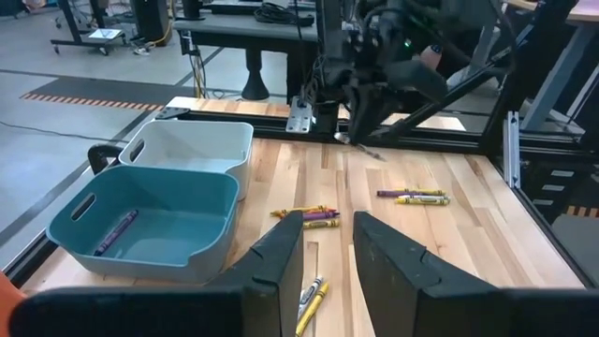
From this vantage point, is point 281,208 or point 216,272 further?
point 281,208

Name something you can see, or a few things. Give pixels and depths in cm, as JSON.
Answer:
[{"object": "purple crayon", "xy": [114, 230], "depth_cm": 43.1}]

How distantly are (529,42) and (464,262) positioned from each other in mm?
401

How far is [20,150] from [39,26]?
138.15 inches

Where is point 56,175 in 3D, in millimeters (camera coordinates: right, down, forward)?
(-1509, 26, 1843)

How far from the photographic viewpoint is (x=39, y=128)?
2248 millimetres

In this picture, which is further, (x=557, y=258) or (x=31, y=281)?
(x=557, y=258)

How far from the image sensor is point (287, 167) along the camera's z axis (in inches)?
23.29

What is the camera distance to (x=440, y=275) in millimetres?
62

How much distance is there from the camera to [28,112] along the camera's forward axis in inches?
95.68

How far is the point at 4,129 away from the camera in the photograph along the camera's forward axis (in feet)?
7.259

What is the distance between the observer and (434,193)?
54.0 cm

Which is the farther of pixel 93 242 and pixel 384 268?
pixel 93 242

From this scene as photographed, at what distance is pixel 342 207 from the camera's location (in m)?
0.508

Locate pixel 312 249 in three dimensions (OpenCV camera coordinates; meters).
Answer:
(0.014, 0.112, 0.435)

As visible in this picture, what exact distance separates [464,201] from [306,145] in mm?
324

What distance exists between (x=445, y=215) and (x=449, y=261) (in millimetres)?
96

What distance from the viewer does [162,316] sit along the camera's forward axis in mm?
36
